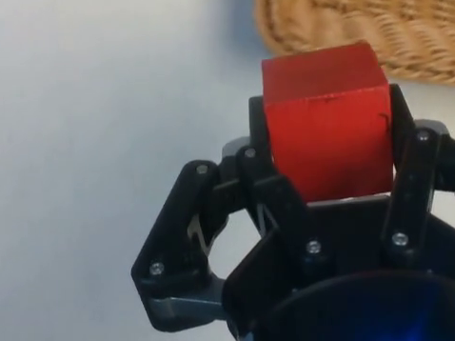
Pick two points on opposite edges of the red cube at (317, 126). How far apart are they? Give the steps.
Physical span ≈ 4.1 cm
Edges: (268, 135), (391, 114)
Span in pixels = √((391 - 268)² + (135 - 114)²) = 125 px
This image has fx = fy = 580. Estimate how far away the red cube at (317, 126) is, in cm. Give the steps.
Depth = focal length · physical span / span in pixels = 580 · 4.1 / 125 = 19.0 cm
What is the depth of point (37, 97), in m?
0.42
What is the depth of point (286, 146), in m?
0.20
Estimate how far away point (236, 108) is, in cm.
42.7
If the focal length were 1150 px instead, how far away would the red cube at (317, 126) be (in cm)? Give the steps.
Depth = focal length · physical span / span in pixels = 1150 · 4.1 / 125 = 37.7 cm
